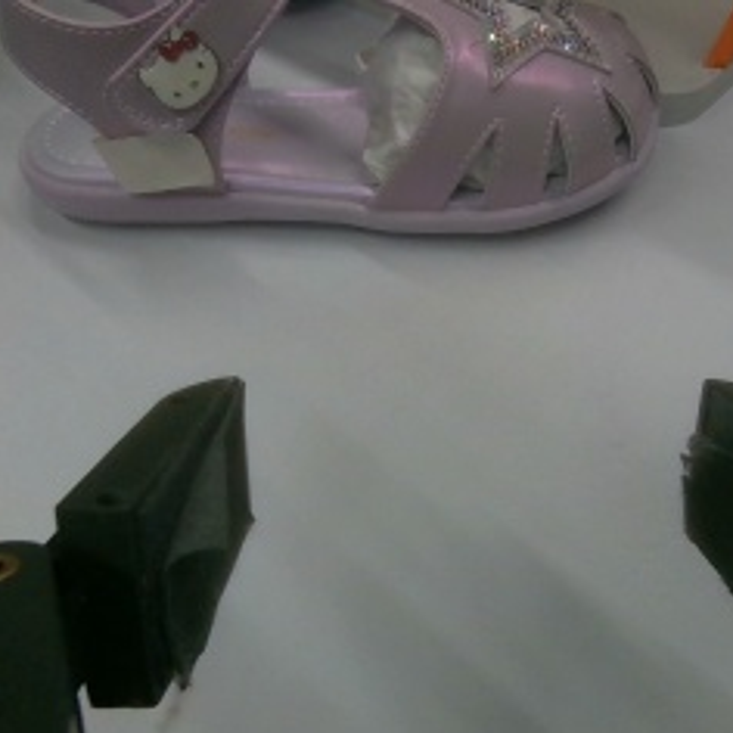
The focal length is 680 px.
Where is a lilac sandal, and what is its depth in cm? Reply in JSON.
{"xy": [172, 147], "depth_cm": 16.0}
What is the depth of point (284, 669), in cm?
11.7
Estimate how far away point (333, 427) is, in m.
0.15
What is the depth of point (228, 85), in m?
0.15
